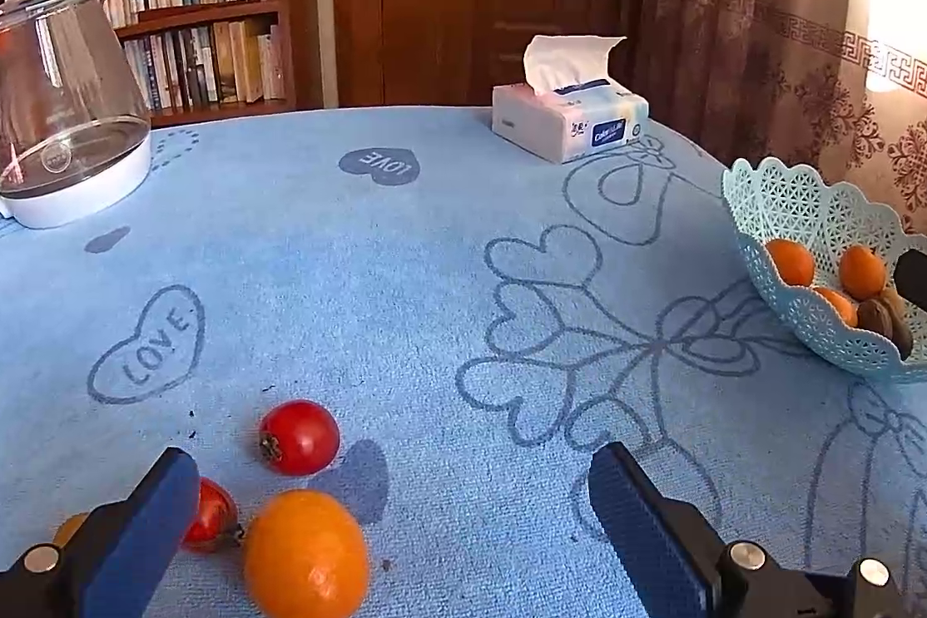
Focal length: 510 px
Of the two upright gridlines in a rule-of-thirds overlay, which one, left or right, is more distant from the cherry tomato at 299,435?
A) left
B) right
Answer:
B) right
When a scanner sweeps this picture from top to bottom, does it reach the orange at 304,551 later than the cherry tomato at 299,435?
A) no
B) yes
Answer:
B) yes
